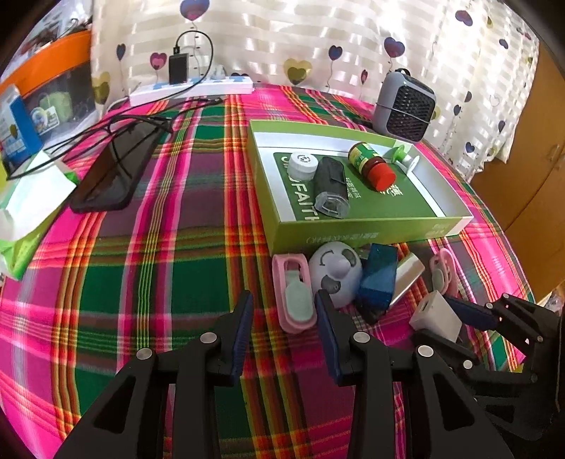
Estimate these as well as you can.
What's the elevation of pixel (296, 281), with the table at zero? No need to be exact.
about 22 mm

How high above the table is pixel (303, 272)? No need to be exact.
about 21 mm

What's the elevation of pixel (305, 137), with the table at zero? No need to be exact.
about 18 mm

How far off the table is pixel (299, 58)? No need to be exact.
about 81 mm

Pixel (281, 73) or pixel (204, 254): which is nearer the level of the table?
pixel (204, 254)

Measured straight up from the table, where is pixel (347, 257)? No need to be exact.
about 20 mm

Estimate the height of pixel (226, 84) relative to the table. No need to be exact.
about 20 mm

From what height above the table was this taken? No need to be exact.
about 126 mm

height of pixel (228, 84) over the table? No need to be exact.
about 20 mm

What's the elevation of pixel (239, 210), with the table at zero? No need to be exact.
about 0 mm

